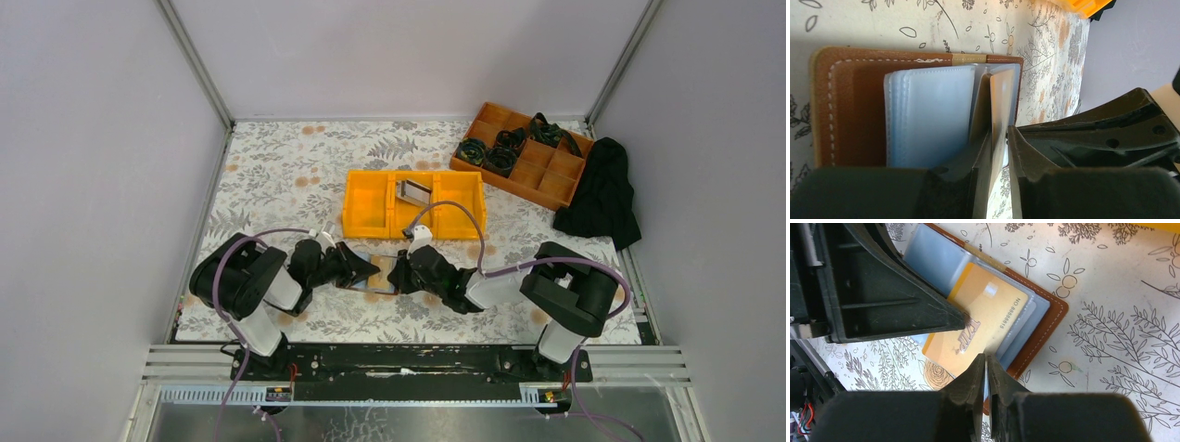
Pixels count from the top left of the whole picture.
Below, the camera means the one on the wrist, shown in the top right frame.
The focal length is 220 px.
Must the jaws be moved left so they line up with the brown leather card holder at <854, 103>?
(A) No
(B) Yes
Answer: (B)
